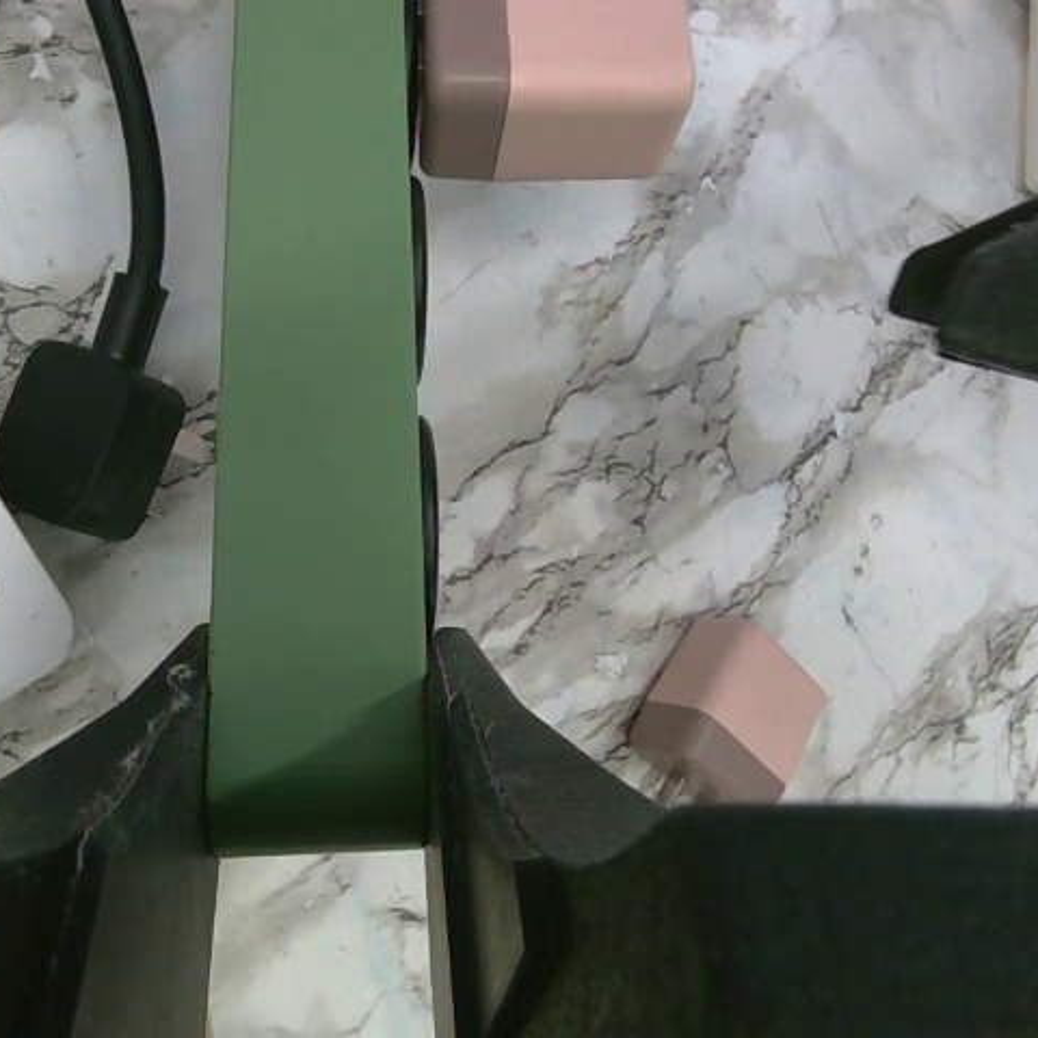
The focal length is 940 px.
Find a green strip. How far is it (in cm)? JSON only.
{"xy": [314, 788], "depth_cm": 11.7}
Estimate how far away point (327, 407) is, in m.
0.130
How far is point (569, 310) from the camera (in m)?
0.268
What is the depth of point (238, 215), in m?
0.138
